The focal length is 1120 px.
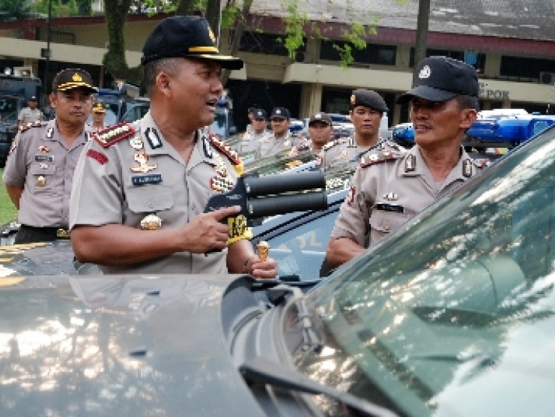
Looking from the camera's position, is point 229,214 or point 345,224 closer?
point 229,214

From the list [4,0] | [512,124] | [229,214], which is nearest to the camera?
[229,214]

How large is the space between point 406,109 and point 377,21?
5718 mm

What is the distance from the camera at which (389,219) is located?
4.41 metres

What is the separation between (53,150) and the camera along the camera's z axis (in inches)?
280

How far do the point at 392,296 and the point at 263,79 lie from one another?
37610mm

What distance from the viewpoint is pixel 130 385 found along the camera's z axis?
1.72 meters

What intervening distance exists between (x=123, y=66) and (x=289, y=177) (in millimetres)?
24487

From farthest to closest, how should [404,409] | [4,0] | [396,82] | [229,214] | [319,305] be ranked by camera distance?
[4,0]
[396,82]
[229,214]
[319,305]
[404,409]

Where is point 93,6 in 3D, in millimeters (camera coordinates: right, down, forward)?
(-9424, -10324, 57243)

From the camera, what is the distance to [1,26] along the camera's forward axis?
3949cm

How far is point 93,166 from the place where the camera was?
3.58 metres

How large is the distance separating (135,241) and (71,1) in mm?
45639

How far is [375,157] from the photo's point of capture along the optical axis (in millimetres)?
4641

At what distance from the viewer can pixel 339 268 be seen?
2676 millimetres

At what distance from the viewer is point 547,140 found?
2.51m

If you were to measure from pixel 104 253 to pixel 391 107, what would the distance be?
36653 millimetres

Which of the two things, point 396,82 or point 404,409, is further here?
point 396,82

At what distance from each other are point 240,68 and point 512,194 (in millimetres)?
1971

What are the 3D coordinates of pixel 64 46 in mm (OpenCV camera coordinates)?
(-7050, -5331, 36956)

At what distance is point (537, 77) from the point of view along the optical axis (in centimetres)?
3873

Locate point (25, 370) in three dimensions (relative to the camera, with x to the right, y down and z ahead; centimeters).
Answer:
(-40, 26, 178)

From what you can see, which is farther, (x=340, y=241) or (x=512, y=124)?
(x=512, y=124)
